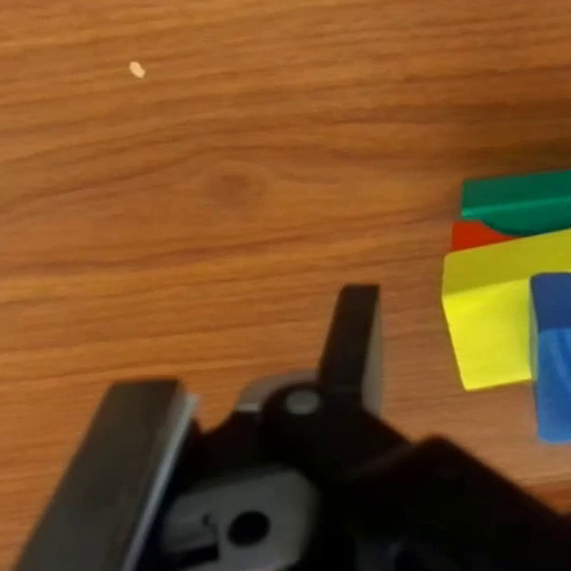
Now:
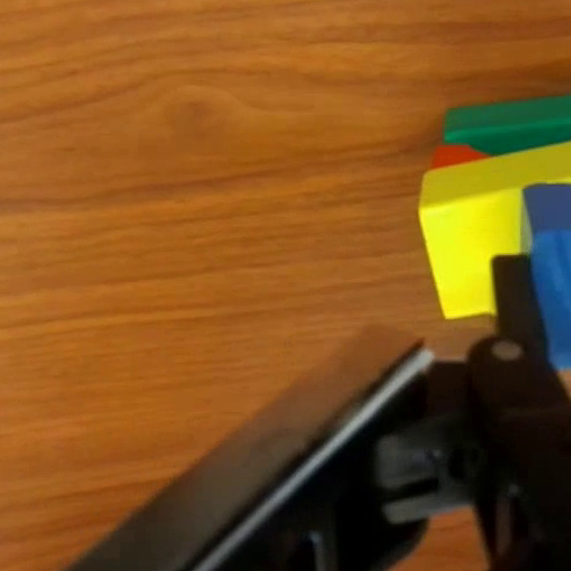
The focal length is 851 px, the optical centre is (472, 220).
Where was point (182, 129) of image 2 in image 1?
[222, 199]
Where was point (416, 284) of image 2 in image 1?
[433, 339]
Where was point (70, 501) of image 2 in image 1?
hidden
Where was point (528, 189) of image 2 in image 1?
[535, 278]
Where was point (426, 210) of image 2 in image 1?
[447, 295]
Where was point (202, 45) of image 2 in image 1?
[241, 125]
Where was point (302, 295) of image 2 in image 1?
hidden
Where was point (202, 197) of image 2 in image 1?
[239, 259]
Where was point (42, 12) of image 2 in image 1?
[96, 96]
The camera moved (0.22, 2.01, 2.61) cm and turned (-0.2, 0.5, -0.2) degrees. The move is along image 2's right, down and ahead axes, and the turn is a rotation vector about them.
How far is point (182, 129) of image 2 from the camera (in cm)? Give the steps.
Match in image 1: (222, 199)
Lens distortion: small
Without the rotation = (222, 199) rotated by (0.2, -0.5, 0.2) degrees = (214, 195)
Disparity in y = 195 - 129 = 66 px
Pixels from centre = 195 - 220 = -25 px
Depth = (focal length · move down - pixels from centre · move ahead) / disparity = (851 · 2.01 - (-25) · 2.61) / 66 = (1710.51 - (-65.25)) / 66 = 1775.76 / 66 = 26.9 cm
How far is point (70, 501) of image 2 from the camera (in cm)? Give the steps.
Match in image 1: hidden, so can't triangulate
Depth by eye ≈ 32.6 cm
